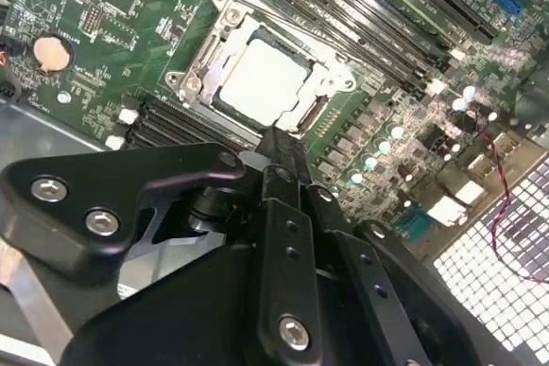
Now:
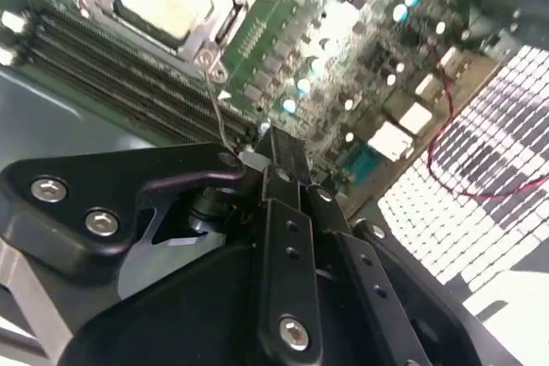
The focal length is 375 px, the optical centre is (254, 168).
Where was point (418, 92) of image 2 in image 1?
[470, 167]
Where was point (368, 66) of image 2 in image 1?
[425, 144]
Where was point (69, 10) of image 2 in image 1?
[170, 101]
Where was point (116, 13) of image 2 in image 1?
[213, 105]
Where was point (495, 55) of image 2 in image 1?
[542, 143]
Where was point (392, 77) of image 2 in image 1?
[448, 155]
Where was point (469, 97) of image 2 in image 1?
[519, 178]
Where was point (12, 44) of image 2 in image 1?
[124, 134]
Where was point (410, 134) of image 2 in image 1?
[463, 204]
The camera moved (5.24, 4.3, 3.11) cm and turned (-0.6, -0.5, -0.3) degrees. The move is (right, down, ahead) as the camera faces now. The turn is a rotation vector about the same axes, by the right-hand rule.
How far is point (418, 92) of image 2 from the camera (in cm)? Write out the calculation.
In image 1: (470, 167)
Lens distortion: small
Corrected for the turn = (470, 167) rotated by (0.6, 0.5, 0.3) degrees = (474, 164)
Parallax in y = 164 - 92 = 72 px
Pixels from centre = 164 - 168 = -4 px
Depth = (focal length * move down - pixels from centre * move ahead) / parallax = (375 * 4.3 - (-4) * 3.11) / 72 = (1612.5 - (-12.44)) / 72 = 1624.94 / 72 = 22.6 cm
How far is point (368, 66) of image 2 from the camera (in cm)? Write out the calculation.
In image 1: (425, 144)
Lens distortion: small
Corrected for the turn = (425, 144) rotated by (0.6, 0.5, 0.3) degrees = (429, 141)
Parallax in y = 141 - 66 = 75 px
Pixels from centre = 141 - 168 = -27 px
Depth = (focal length * move down - pixels from centre * move ahead) / parallax = (375 * 4.3 - (-27) * 3.11) / 75 = (1612.5 - (-83.97)) / 75 = 1696.47 / 75 = 22.6 cm
